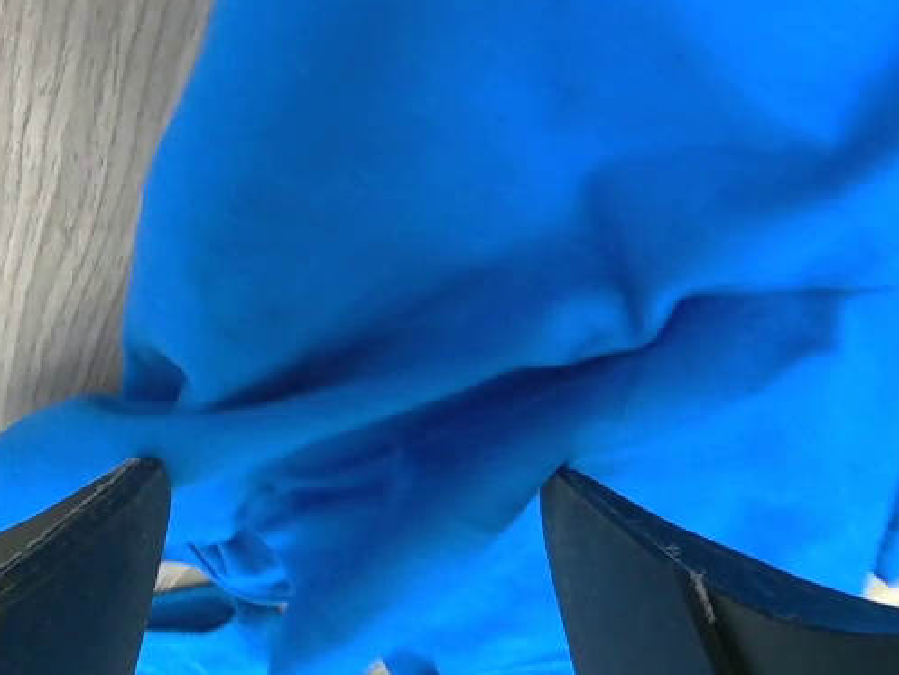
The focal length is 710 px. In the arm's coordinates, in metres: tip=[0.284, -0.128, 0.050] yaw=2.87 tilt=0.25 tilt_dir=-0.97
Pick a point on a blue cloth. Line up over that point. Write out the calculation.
Blue cloth: at (495, 219)
Where the gripper would land: (365, 432)
Offset right in the picture ≈ 0.022 m
Offset up in the picture ≈ 0.053 m
Picture right, in the arm's axes = (cos(yaw), sin(yaw)) = (cos(2.87), sin(2.87)) = (-0.963, 0.268)
Picture up, in the arm's axes = (-sin(yaw), cos(yaw)) = (-0.268, -0.963)
Move = offset right · picture right + offset up · picture up = 0.022 · (-0.963, 0.268) + 0.053 · (-0.268, -0.963) = (-0.035, -0.045) m
Goal = tip + move = (0.284, -0.128) + (-0.035, -0.045) = (0.249, -0.173) m
Length of the move = √((-0.035)² + (-0.045)²) = 0.057 m
Lined up before moving (within 0.02 m)? 0.057 ≥ 0.02, so no
